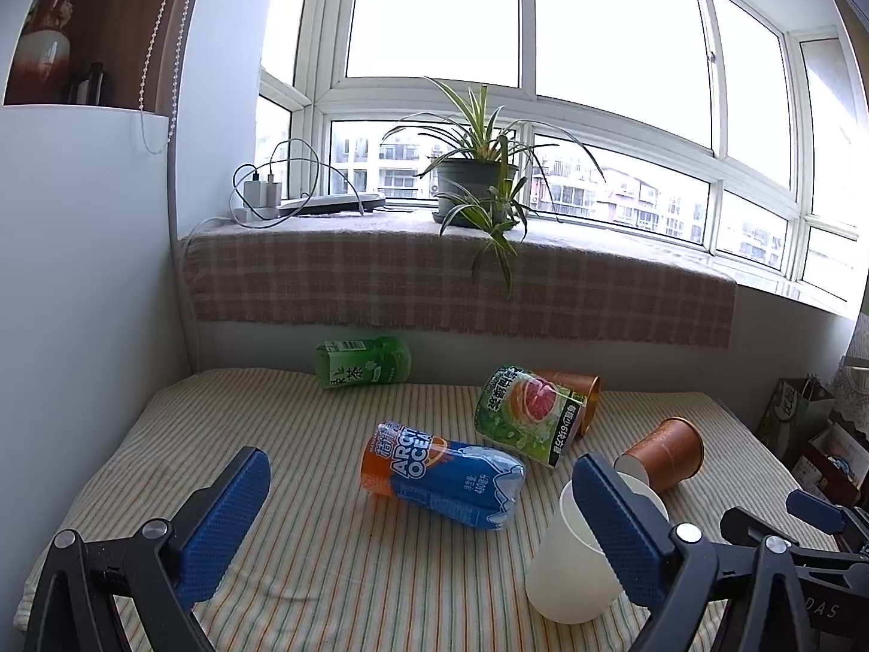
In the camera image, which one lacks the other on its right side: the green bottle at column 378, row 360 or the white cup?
the white cup
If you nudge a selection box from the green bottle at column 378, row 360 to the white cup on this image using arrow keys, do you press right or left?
right
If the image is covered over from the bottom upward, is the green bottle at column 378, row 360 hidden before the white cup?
no
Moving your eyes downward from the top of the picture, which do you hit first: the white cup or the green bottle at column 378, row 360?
the green bottle
